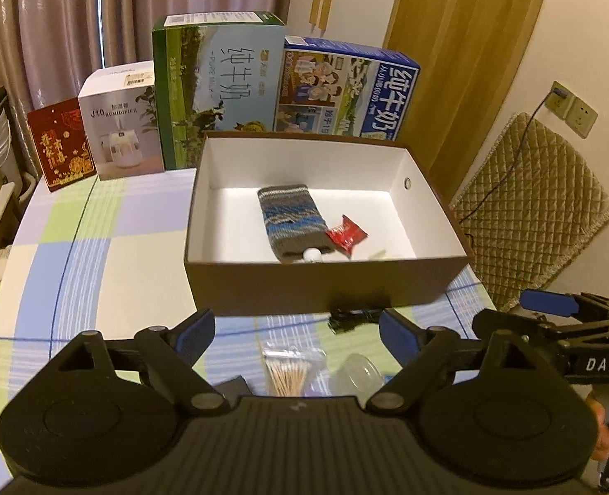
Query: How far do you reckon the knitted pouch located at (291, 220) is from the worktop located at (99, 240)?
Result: Approx. 31.0 centimetres
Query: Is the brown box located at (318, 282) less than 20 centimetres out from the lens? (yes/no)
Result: No
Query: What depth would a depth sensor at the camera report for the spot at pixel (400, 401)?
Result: Approx. 6.1 centimetres
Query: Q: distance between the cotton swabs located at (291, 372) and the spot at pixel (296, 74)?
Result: Approx. 47.8 centimetres
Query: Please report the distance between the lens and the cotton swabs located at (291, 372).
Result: Approx. 33.1 centimetres
